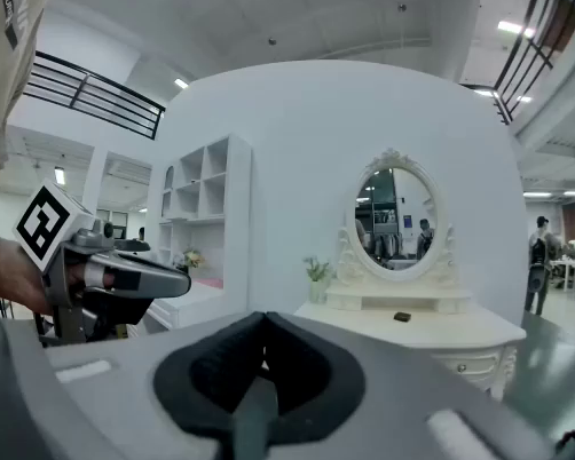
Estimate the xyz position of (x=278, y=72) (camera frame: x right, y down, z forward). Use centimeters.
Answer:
(-4.0, -155.7, 134.9)

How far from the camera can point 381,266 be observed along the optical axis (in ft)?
3.034

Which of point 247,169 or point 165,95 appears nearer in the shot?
point 247,169

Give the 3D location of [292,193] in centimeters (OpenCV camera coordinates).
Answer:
(3.8, -25.3, 120.0)

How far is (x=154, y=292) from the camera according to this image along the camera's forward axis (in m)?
0.134

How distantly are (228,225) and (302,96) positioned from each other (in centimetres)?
121.1

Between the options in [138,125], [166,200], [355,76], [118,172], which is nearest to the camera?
[355,76]

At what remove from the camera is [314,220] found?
1120 mm

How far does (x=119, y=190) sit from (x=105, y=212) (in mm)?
862

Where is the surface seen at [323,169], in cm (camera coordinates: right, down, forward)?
(24.6, -40.0, 111.9)

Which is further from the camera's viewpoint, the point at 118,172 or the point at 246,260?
the point at 118,172

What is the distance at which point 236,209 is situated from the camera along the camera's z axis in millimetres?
1191

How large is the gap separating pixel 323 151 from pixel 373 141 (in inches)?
13.26

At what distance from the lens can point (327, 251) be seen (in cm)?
107.0

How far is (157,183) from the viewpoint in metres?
2.064

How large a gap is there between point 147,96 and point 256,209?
355.7 centimetres

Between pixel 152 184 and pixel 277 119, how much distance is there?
2173 mm

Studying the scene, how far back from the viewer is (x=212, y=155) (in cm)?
129.5

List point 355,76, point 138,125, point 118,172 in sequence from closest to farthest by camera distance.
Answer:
1. point 355,76
2. point 138,125
3. point 118,172

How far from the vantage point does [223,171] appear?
1353 millimetres

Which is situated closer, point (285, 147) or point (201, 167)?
point (285, 147)

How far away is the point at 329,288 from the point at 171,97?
4.047 meters

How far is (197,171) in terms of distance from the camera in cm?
154.3
